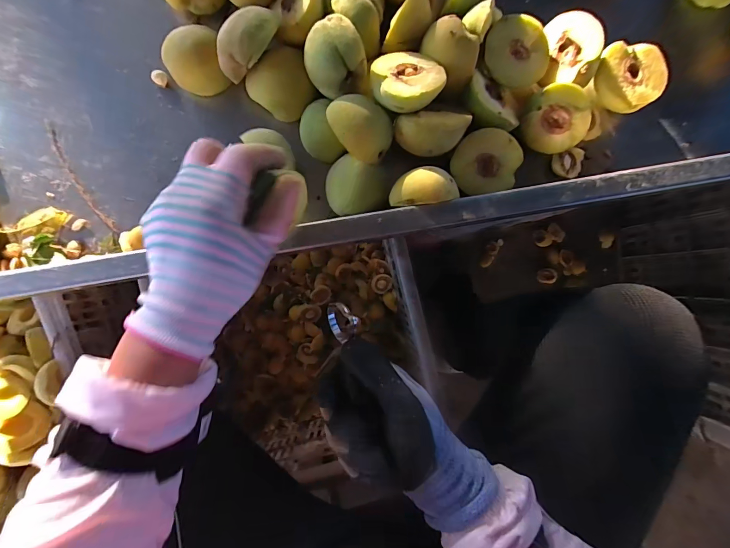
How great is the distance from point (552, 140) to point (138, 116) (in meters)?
0.413

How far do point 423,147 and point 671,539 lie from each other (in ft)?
3.454

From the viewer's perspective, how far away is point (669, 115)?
0.369m

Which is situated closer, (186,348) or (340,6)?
(186,348)

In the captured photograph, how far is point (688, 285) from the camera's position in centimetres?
62.2

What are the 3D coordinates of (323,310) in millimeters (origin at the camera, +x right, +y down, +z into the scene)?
(-68, 61, 577)

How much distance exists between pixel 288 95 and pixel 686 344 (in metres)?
0.391

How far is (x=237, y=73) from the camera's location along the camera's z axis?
0.318 meters

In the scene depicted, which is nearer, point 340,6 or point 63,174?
point 340,6

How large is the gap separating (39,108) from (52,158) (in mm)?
52

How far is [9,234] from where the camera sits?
0.343 metres

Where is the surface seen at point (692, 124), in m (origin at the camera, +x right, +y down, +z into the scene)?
(0.335, -0.153, 0.357)

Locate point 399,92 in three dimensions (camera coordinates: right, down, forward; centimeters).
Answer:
(2.9, -14.9, 28.8)

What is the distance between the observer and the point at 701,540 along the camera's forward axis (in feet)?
2.511

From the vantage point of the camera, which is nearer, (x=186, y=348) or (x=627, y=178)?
(x=186, y=348)

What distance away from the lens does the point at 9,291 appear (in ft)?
0.973

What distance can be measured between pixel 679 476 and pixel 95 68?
1229mm

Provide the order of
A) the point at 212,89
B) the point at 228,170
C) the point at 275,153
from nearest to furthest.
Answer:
the point at 228,170
the point at 275,153
the point at 212,89

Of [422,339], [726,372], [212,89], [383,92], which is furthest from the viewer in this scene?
[726,372]

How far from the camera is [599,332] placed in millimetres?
290

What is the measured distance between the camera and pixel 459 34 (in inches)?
11.66

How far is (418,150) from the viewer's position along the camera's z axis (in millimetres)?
319

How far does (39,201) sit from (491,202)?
43.6cm
